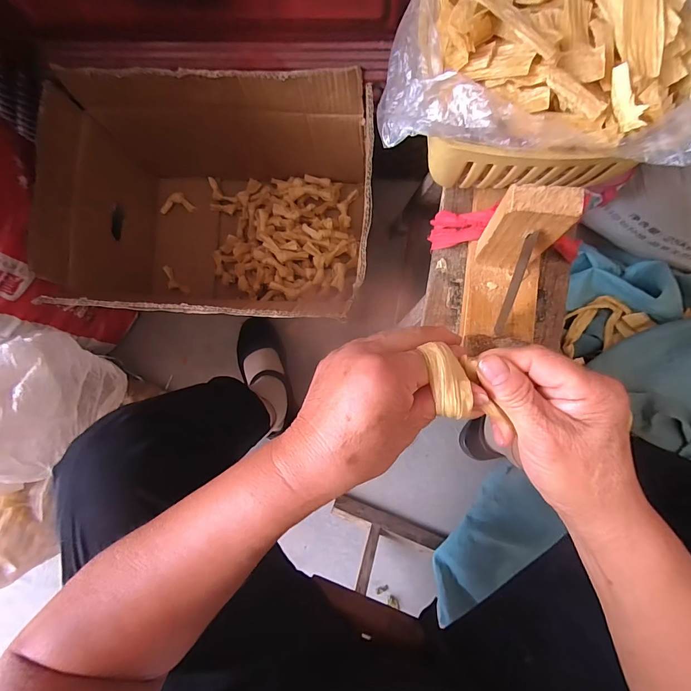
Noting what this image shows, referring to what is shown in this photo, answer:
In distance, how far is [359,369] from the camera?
0.196 metres

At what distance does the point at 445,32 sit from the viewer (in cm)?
26.3

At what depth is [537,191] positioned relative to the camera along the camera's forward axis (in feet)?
0.744

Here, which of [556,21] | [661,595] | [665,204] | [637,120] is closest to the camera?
[661,595]

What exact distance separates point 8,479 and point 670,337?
945 mm

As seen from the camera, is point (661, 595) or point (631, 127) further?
point (631, 127)

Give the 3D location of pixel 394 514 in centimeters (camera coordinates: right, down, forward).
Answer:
(8.9, 31.0, 66.5)

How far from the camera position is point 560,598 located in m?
0.321

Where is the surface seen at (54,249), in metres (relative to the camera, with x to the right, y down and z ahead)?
(-0.411, -0.136, 0.513)

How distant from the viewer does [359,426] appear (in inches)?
7.54

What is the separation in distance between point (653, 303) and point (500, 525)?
16.89 inches

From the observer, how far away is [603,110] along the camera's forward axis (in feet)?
0.786

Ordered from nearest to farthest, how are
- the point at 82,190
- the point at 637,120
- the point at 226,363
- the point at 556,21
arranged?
the point at 637,120
the point at 556,21
the point at 82,190
the point at 226,363

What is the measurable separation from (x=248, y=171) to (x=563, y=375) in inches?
27.34

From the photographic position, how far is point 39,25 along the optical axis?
0.432m

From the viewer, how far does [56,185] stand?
510 mm

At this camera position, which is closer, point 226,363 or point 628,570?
point 628,570

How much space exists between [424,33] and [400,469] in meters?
0.624

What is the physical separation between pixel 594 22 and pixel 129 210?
691 millimetres

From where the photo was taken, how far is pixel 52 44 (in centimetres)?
45.6

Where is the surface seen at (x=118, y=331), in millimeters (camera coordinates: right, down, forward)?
(-448, -27, 719)

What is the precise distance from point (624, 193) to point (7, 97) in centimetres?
92.4

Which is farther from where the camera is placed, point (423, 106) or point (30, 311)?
point (30, 311)
